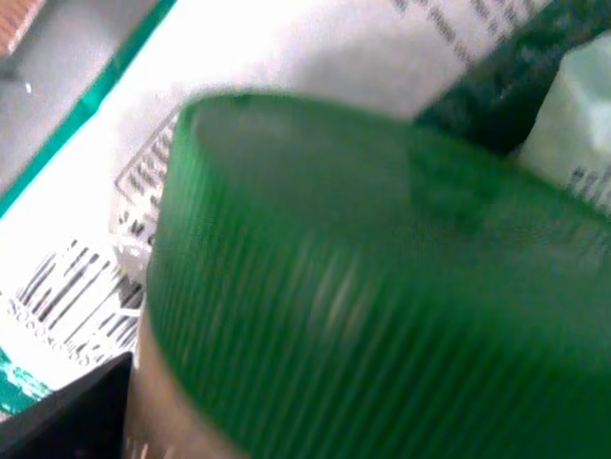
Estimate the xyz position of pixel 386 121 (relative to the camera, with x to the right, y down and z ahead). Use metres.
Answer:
(0.017, -0.022, 0.085)

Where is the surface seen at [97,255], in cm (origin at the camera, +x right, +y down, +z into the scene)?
(-4.9, 0.6, 9.9)

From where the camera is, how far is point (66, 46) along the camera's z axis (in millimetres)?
80

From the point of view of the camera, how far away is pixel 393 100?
0.085 meters

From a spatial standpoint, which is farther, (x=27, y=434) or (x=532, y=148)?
(x=532, y=148)

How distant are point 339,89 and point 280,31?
1.6cm

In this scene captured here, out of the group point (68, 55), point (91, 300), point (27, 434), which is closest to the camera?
point (27, 434)

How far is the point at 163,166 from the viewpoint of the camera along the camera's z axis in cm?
9.0

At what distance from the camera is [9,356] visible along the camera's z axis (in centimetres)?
11.2

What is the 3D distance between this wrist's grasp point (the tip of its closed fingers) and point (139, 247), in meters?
0.050

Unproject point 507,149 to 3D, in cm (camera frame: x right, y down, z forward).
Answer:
(4.4, -1.7, 8.8)

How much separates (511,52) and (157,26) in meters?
0.070

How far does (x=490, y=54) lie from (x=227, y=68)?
0.053 meters

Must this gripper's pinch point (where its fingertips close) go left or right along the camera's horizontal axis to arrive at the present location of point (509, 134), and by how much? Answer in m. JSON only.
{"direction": "right", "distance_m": 0.043}

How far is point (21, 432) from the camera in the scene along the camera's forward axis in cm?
6.0

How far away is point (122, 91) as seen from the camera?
8.5 centimetres

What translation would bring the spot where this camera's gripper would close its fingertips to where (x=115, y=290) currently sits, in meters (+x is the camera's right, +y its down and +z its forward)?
(-0.048, -0.019, 0.007)

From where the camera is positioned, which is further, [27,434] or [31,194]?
[31,194]

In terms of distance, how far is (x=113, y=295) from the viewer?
103 millimetres

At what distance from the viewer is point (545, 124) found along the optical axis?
3.32 inches

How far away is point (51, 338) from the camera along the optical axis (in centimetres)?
10.8

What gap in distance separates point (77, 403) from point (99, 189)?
45 mm

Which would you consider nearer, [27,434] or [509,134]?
[27,434]

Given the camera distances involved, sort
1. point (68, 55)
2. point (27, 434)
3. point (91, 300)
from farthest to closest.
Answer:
point (91, 300) → point (68, 55) → point (27, 434)

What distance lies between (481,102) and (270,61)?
0.044 metres
